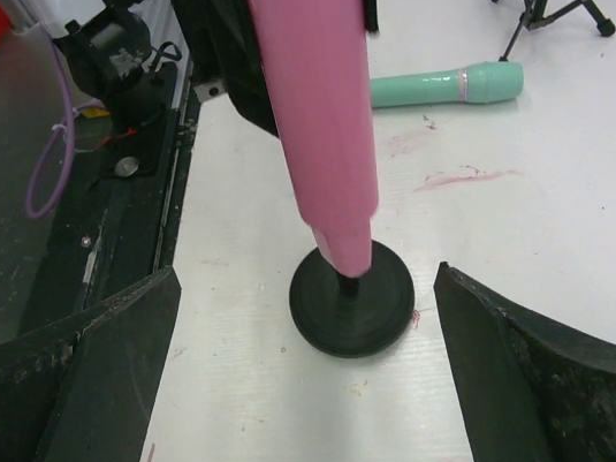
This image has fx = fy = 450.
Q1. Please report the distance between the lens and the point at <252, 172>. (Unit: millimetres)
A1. 514 mm

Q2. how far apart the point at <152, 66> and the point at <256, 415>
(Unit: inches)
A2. 18.8 in

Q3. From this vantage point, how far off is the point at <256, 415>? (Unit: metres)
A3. 0.377 m

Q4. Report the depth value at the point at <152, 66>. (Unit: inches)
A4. 24.3 in

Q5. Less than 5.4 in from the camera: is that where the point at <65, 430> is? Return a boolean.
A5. true

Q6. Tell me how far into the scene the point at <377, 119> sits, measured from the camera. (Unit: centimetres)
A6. 52.8 cm

